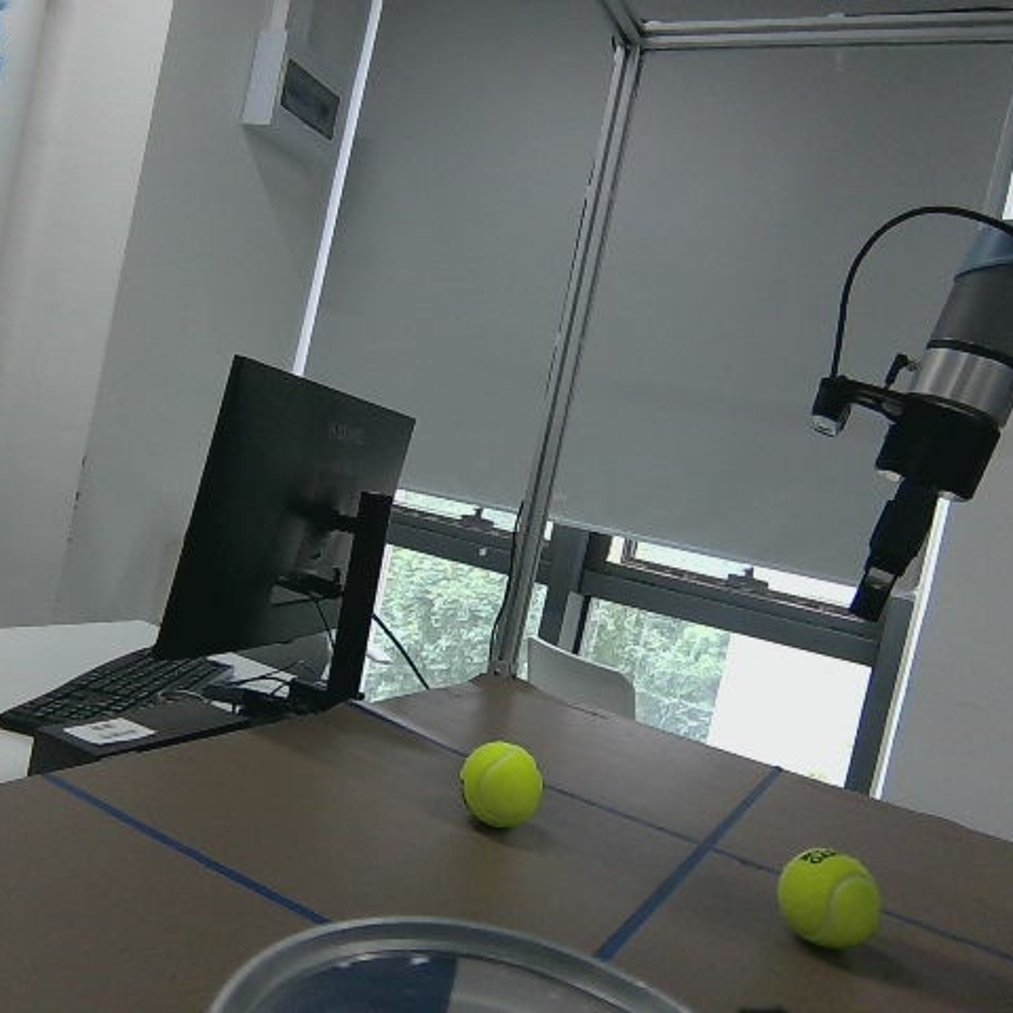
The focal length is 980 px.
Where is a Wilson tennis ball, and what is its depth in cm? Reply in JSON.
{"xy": [826, 887], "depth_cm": 68.4}
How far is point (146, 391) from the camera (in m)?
2.253
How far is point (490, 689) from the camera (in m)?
1.301
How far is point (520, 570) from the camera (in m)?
1.367
